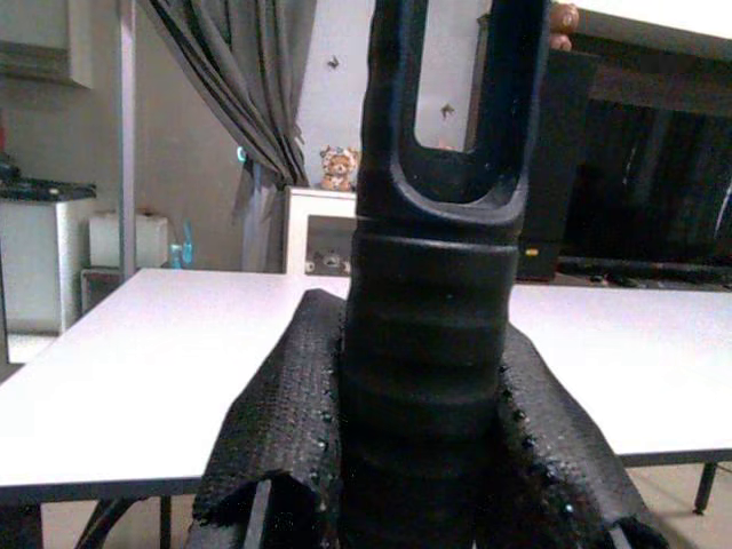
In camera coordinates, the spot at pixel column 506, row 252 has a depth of 2.5 in.
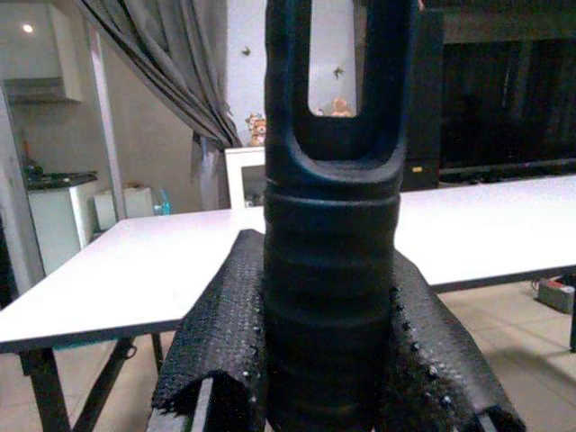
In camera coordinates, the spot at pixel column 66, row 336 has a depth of 17.8 in.
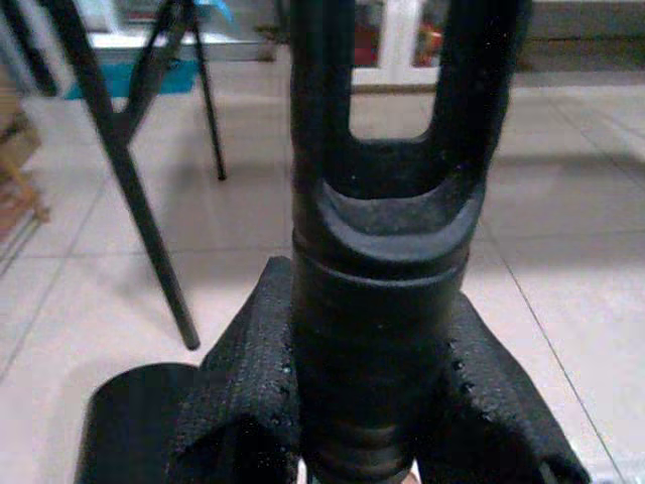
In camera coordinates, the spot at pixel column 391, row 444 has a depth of 2.6 in.
